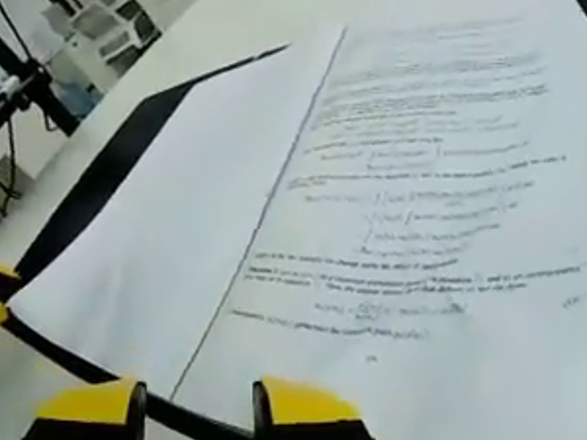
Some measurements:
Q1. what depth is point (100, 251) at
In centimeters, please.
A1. 26.9

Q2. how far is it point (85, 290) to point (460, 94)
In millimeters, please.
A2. 251

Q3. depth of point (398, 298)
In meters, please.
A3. 0.140

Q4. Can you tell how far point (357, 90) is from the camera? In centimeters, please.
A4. 24.2

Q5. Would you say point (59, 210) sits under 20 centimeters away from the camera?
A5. no

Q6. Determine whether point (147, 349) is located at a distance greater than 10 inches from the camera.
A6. no

